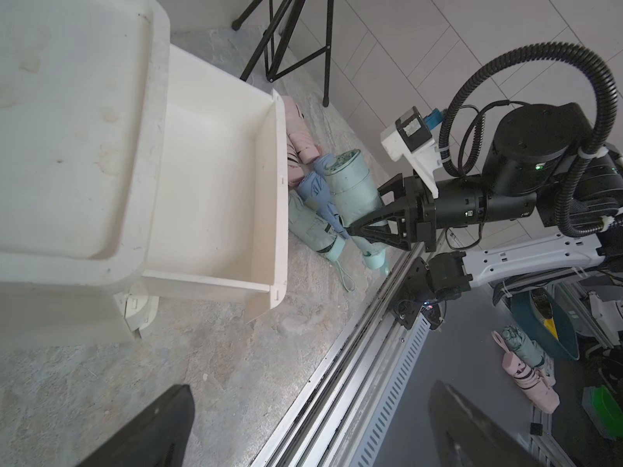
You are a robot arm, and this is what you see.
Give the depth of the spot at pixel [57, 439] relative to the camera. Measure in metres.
about 0.280 m
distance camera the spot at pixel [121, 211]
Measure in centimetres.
about 18.2 cm
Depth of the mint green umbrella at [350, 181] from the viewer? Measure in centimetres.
about 34.1 cm
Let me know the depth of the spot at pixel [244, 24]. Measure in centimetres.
about 72.5 cm
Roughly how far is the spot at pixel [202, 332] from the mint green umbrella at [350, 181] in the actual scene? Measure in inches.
about 11.8 in
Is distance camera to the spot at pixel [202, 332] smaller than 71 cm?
yes
